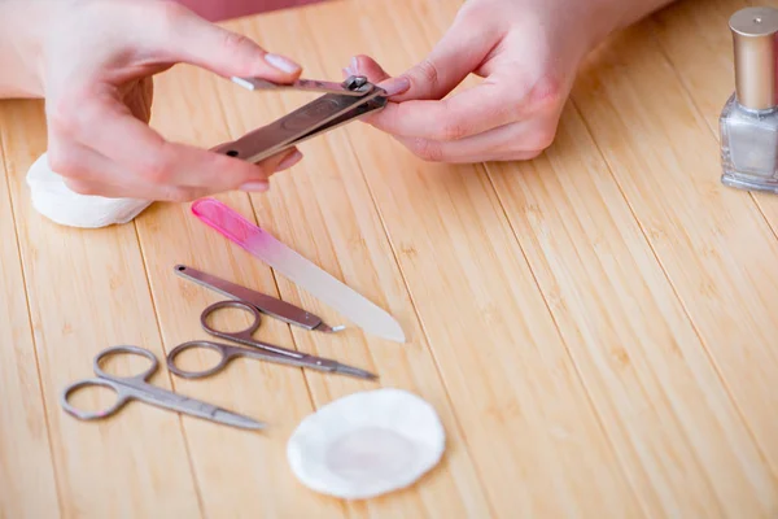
How much is the width of the nail file at pixel [298, 269] (centimeters)?

1.0

What distance is the scissor handle ring at pixel [91, 414] from the camera at (centimeters)?

59.9

Guess the length of the scissor handle ring at pixel [91, 414]. [centimeters]

2.6

I need the length of the metal nail clipper at pixel [305, 116]. [centimeters]

6.9

Compute the depth of the metal nail clipper at pixel [305, 116] in camera coordinates. [centimeters]

61.1

